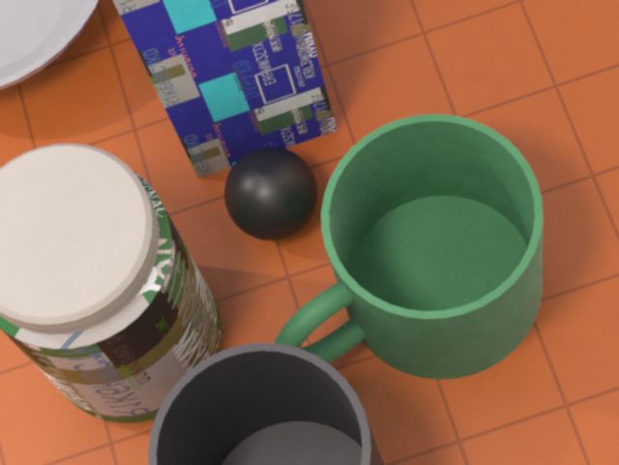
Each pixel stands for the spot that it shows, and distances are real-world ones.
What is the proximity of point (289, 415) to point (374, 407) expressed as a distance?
3.7cm

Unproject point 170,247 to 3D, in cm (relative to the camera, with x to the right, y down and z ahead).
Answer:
(-5.0, 0.5, 58.4)

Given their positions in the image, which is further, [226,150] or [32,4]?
[32,4]

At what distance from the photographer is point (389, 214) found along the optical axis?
0.688 metres

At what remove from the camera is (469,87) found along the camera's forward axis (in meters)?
0.710

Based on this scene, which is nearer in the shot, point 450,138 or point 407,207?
point 450,138

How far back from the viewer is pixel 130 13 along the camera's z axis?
0.578 meters

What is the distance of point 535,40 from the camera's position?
0.715 meters

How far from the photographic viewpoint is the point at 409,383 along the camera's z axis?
2.176 ft

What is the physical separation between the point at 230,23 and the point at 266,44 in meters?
0.025

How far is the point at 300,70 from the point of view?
0.652 metres

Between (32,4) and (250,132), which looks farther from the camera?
(32,4)

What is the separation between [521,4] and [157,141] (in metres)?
0.174

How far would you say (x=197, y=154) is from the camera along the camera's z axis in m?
0.690

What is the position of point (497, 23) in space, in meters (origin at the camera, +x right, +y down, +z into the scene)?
(0.084, -0.093, 0.720)

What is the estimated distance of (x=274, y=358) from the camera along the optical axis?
1.906ft

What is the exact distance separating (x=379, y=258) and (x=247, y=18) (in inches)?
5.11
